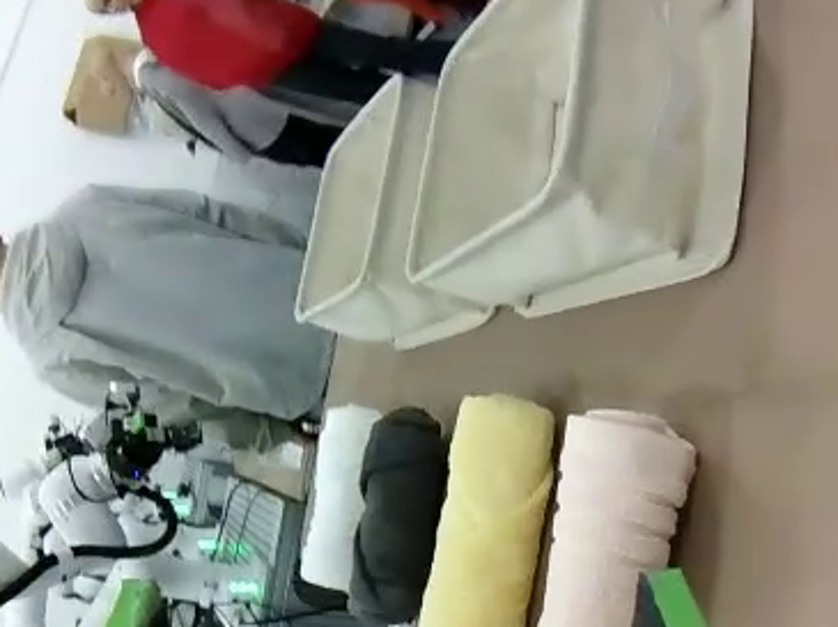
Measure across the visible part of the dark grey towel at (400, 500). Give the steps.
Real size ≈ 20.9 cm
Opposite edges: (383, 620), (413, 409)
Apparent size = √((413 − 383)² + (620 − 409)²) = 213 px
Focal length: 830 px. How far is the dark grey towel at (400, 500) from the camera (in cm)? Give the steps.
Depth = focal length × real size / apparent size = 830 × 20.9 / 213 = 81.4 cm
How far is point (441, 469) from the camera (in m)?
0.803
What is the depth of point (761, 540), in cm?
42.0
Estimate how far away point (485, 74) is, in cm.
72.2
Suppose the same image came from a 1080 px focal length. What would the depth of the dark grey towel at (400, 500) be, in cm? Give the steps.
Depth = focal length × real size / apparent size = 1080 × 20.9 / 213 = 106.0 cm
